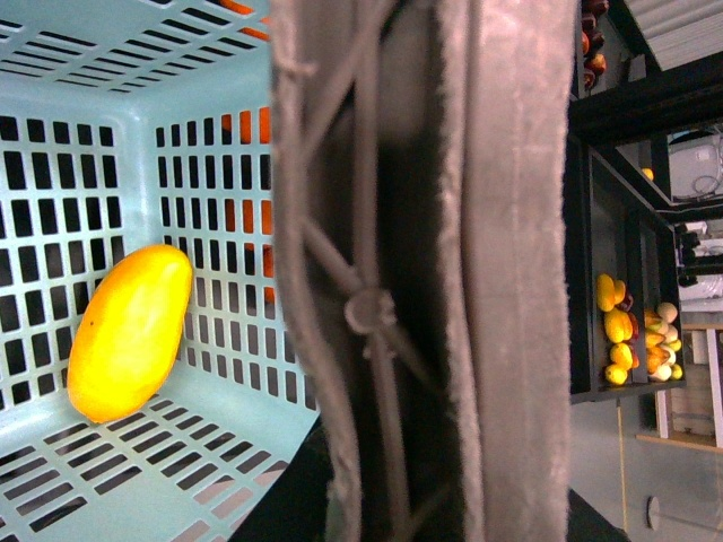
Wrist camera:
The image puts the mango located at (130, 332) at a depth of 269 millimetres.
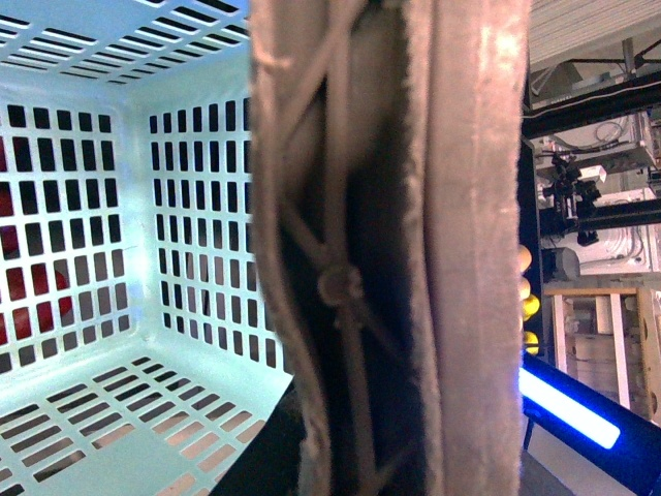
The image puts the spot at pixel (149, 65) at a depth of 248 millimetres.
